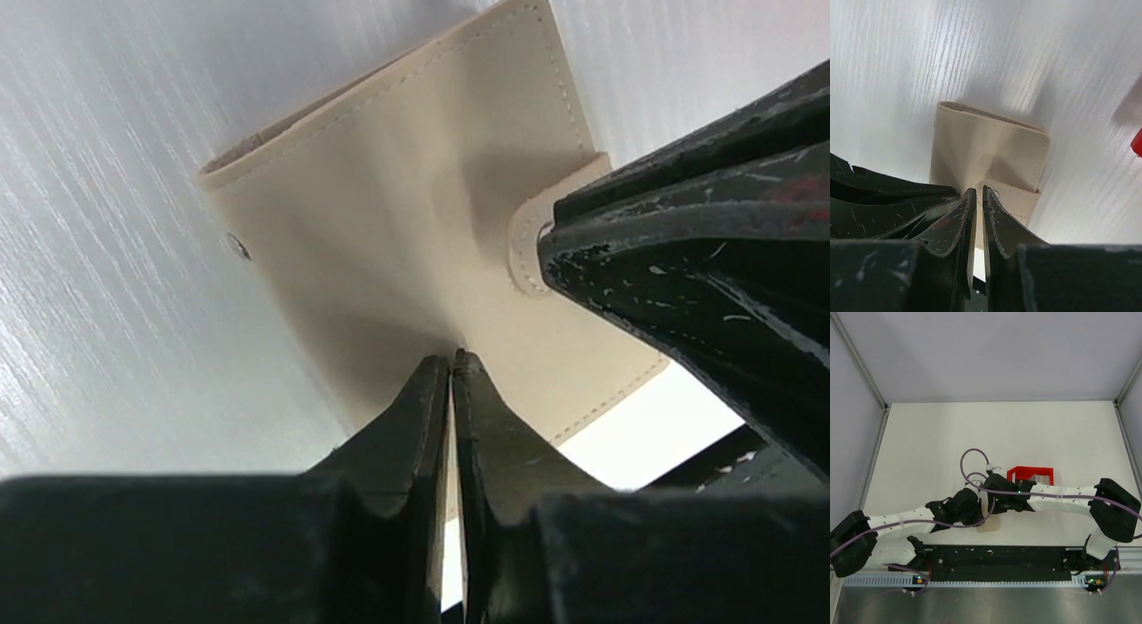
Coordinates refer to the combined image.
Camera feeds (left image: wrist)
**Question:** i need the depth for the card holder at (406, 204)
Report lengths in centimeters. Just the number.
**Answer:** 13

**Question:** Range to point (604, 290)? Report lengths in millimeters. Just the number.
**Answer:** 101

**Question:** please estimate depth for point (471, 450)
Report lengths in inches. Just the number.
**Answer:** 3

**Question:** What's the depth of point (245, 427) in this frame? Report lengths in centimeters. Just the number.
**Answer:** 15

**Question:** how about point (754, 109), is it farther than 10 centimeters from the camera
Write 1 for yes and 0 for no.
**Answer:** 0

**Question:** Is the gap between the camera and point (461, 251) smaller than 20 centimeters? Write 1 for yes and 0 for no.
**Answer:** 1

